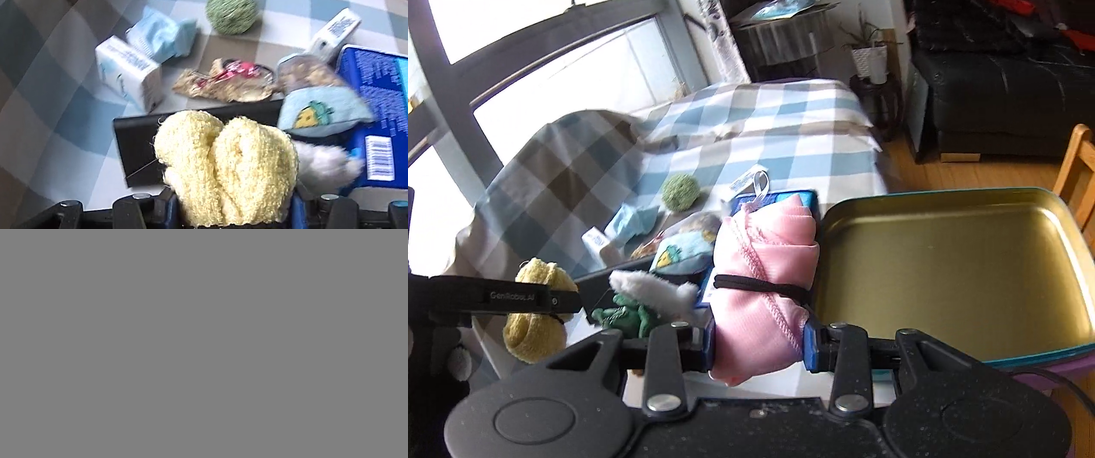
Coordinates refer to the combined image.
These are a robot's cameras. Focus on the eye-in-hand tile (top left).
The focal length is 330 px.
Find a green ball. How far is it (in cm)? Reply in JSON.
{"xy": [233, 11], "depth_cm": 37.3}
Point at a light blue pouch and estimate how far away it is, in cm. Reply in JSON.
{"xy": [324, 111], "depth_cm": 25.3}
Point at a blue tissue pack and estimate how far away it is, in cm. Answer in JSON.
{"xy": [395, 126], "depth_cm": 26.4}
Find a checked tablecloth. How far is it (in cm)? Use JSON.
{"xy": [15, 65], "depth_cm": 24.4}
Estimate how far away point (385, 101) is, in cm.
28.1
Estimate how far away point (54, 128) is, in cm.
29.2
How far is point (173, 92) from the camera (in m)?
0.352
